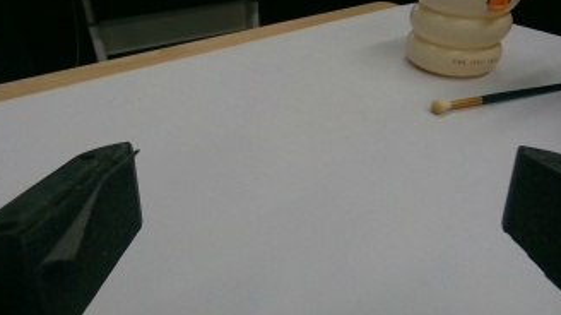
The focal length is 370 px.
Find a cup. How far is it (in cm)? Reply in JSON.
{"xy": [464, 17], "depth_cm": 36.3}
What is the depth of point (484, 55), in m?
0.381
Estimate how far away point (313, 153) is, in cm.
29.2
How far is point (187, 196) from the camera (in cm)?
25.2
